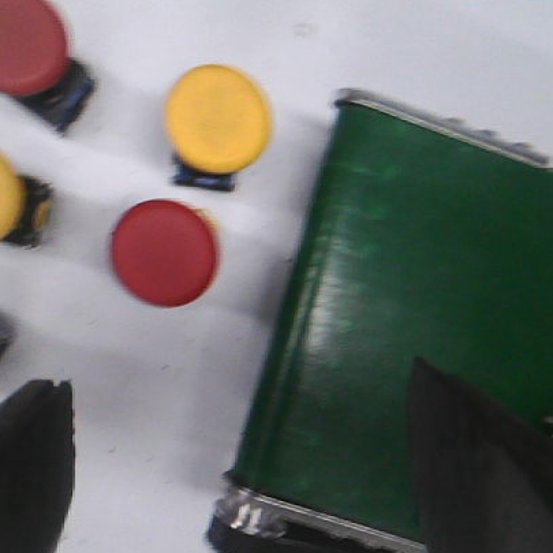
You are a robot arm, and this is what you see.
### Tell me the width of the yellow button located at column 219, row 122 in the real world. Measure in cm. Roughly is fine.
Approximately 4 centimeters.

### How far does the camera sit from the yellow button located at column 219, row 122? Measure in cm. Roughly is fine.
I'd say 23 centimeters.

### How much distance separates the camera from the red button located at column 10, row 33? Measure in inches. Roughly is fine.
About 9 inches from the camera.

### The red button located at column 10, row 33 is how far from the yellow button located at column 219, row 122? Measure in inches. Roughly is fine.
Straight line: 3 inches.

